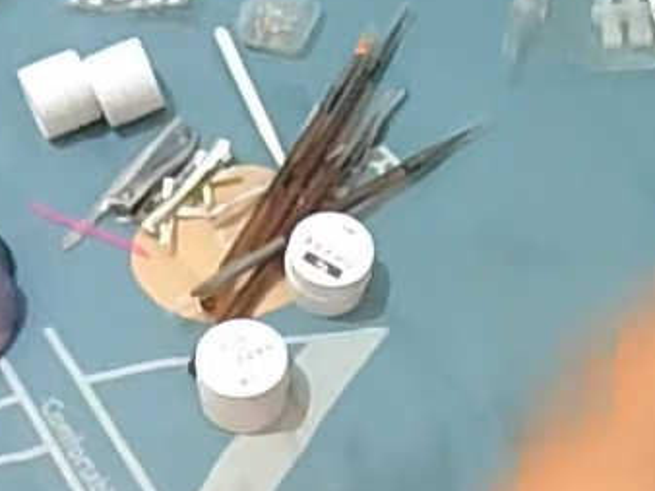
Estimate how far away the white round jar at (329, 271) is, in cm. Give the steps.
Edges: (329, 211), (329, 318)
True size ≈ 4.3 cm
Size in pixels = 318 − 211 = 107 px
Focal length ≈ 1110 px
Depth = focal length × true size ÷ size in pixels = 1110 × 4.3 ÷ 107 = 44.6 cm
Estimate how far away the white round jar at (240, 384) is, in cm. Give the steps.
Edges: (243, 319), (243, 436)
True size ≈ 4.4 cm
Size in pixels = 436 − 319 = 117 px
Depth = focal length × true size ÷ size in pixels = 1110 × 4.4 ÷ 117 = 41.7 cm
